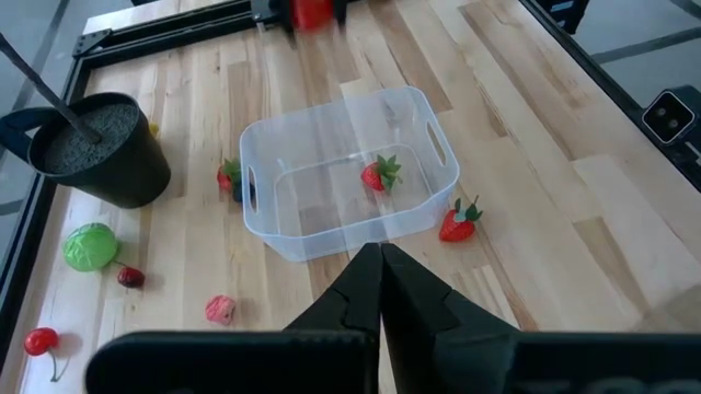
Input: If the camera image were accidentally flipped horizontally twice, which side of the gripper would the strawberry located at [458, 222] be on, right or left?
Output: Right
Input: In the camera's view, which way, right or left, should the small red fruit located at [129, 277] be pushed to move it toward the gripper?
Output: Right
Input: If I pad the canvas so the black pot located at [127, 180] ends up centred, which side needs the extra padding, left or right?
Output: Left
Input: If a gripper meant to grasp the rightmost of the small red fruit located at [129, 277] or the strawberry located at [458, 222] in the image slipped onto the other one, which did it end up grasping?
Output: The small red fruit
